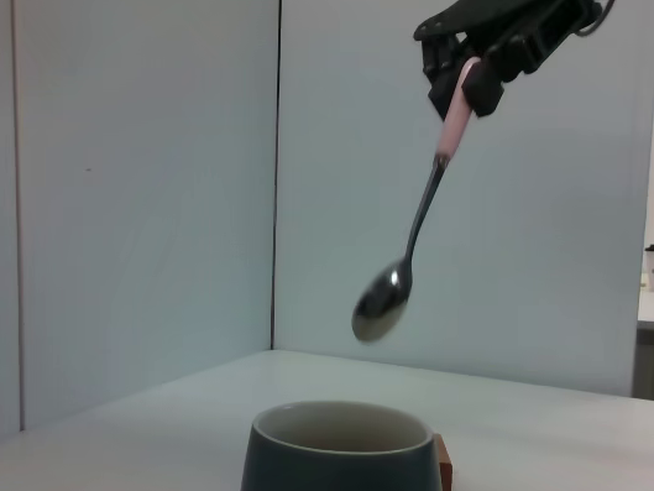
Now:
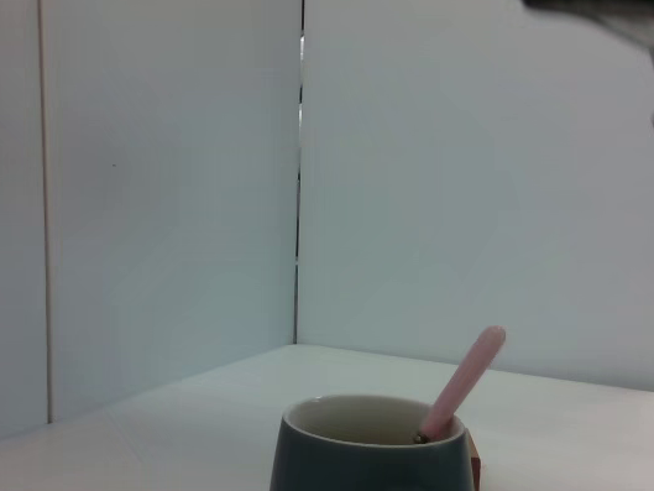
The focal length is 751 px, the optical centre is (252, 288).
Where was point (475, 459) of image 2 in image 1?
[445, 464]
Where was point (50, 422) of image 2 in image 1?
[22, 429]
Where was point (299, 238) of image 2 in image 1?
[275, 243]
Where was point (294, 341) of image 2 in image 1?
[271, 347]
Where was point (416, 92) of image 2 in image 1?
[390, 99]
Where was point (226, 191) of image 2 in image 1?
[202, 196]
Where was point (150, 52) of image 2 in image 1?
[125, 57]
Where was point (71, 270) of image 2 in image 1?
[44, 276]
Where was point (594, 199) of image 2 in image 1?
[564, 207]
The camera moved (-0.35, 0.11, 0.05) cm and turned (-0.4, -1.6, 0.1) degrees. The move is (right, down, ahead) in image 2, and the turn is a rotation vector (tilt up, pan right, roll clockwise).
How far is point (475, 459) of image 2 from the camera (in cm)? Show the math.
Match in image 1: (445, 464)
Lens distortion: small
Without the rotation = (445, 464) rotated by (0.4, 1.6, -0.1) degrees = (467, 459)
Disparity in x = 467 - 475 = -8 px, too small to triangulate
Depth ≈ 46.5 cm
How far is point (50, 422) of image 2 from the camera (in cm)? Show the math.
Match in image 1: (22, 429)
Lens distortion: small
Without the rotation = (22, 429) rotated by (0.4, 1.6, -0.1) degrees = (45, 423)
Disparity in x = 45 - 50 = -5 px, too small to triangulate
Depth ≈ 61.2 cm
